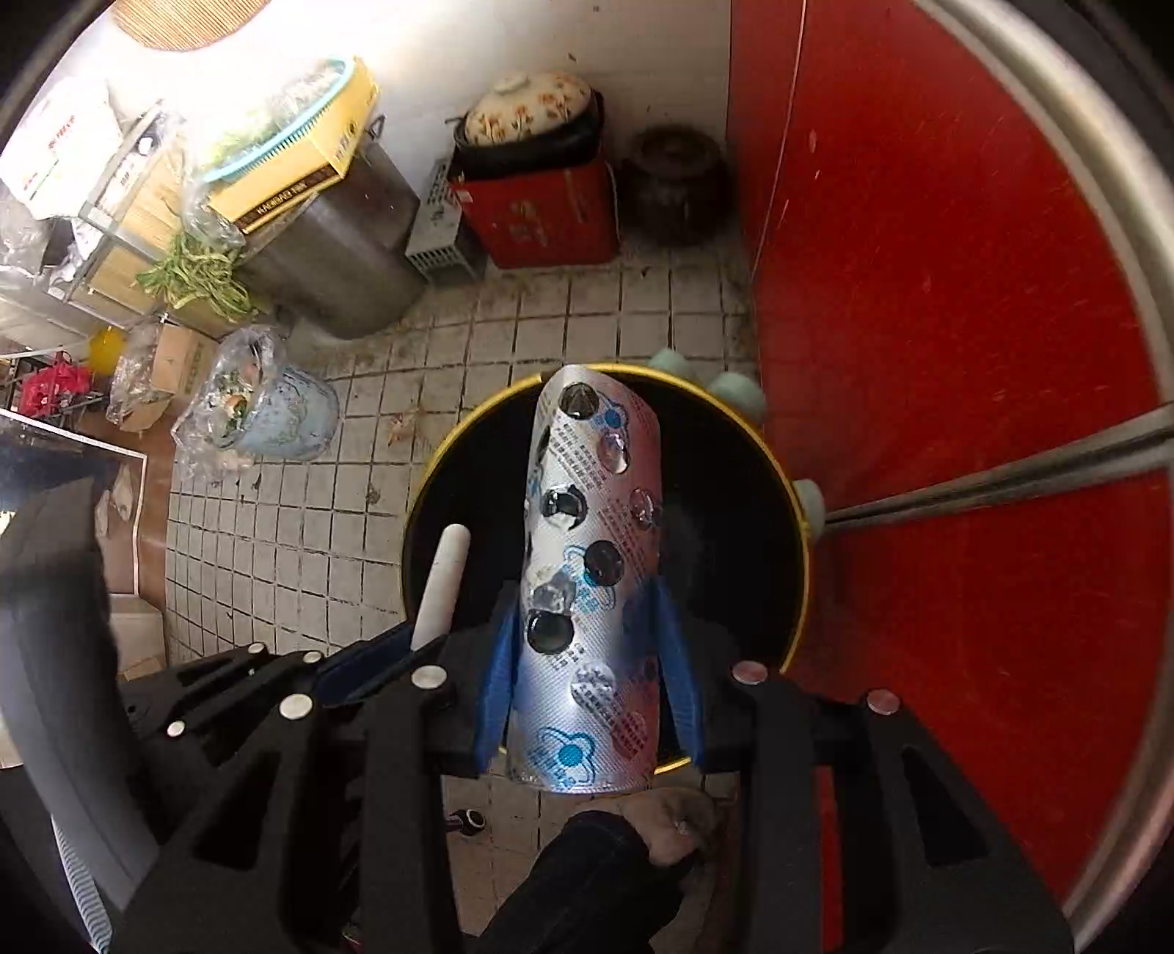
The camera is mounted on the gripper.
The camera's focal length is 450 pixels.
Does the blister pack at column 588, row 573 stretch wider than 3 inches? Reply YES or NO. NO
What depth does the camera see the blister pack at column 588, row 573 at? Use inches. Roughly is fine. 4 inches
